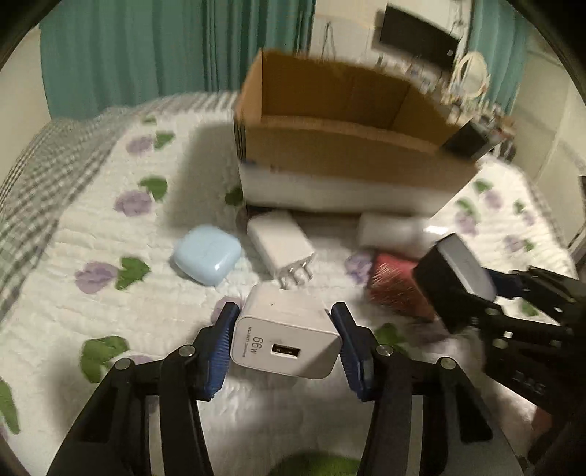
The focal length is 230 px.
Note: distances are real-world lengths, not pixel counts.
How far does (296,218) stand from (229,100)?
0.984 feet

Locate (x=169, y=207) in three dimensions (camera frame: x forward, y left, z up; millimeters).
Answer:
(205, 117, 44)

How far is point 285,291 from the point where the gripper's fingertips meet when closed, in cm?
1.1

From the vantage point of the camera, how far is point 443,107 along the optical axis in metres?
1.20

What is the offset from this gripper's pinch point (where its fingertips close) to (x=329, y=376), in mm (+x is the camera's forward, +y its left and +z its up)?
(0, -30, -49)

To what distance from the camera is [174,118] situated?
279mm

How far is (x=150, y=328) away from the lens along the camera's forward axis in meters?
0.13

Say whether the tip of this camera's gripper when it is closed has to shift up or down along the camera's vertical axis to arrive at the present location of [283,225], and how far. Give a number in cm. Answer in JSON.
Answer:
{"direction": "up", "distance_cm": 5.7}

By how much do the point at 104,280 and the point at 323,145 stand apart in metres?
0.19

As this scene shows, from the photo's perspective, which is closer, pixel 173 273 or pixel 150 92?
pixel 173 273

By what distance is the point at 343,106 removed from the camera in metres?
0.27

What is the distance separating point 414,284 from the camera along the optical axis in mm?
184

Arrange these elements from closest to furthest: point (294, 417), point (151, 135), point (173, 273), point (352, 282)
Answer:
1. point (294, 417)
2. point (173, 273)
3. point (352, 282)
4. point (151, 135)

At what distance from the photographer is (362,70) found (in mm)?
211

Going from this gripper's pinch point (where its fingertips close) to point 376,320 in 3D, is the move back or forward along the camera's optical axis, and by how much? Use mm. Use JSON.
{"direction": "forward", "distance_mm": 34}

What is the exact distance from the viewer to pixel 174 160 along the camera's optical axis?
0.777 ft

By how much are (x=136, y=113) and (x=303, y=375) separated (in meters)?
0.51

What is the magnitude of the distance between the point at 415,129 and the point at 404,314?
0.24 m

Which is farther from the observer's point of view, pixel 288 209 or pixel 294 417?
pixel 288 209

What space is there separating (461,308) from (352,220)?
141 mm

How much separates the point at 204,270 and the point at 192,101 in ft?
1.22

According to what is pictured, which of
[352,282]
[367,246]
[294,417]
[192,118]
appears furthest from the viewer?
[192,118]

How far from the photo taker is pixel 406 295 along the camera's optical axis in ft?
0.58

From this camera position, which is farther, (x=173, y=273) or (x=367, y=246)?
(x=367, y=246)

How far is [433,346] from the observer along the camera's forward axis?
145 millimetres

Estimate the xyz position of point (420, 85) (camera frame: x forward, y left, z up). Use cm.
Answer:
(110.7, -102.0, 124.1)

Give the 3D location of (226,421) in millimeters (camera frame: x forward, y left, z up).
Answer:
(102, 34, -102)
